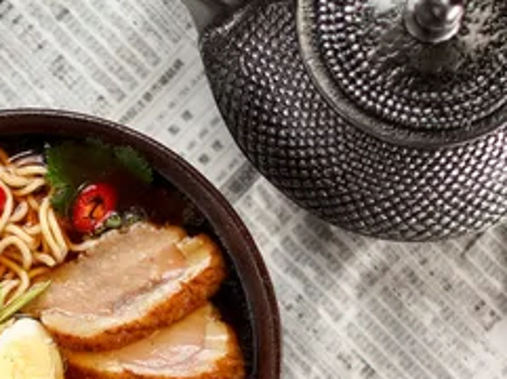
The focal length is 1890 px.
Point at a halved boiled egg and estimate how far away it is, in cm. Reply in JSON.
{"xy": [24, 377], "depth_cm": 69.7}
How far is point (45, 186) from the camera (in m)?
0.721
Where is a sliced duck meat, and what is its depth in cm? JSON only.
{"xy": [129, 287], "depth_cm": 70.8}
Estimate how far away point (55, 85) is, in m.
0.756
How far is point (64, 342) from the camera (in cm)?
70.7
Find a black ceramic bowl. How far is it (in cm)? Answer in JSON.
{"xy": [232, 304], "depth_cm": 70.7}
